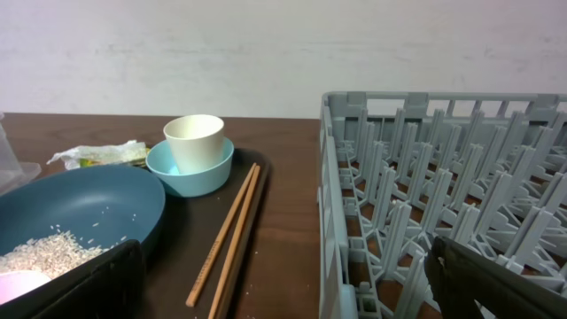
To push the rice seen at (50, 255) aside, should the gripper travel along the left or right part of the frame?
Left
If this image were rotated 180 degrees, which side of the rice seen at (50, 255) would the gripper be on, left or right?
Left
